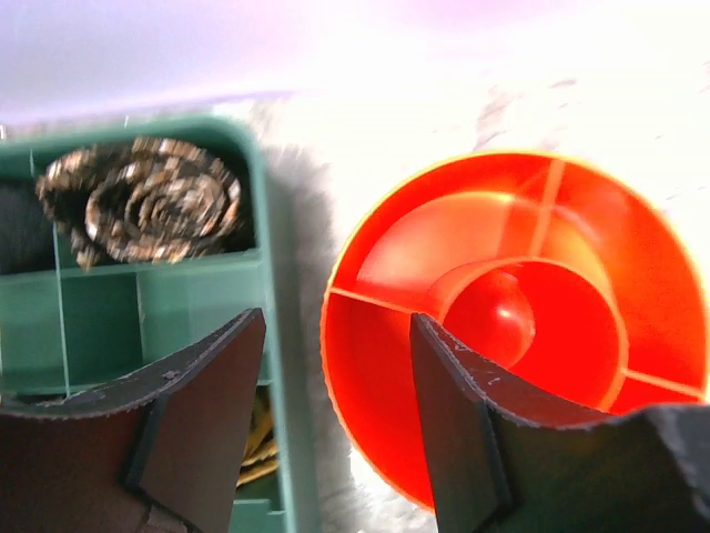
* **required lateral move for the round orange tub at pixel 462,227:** right
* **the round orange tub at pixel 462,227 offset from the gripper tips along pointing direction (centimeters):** 9.7
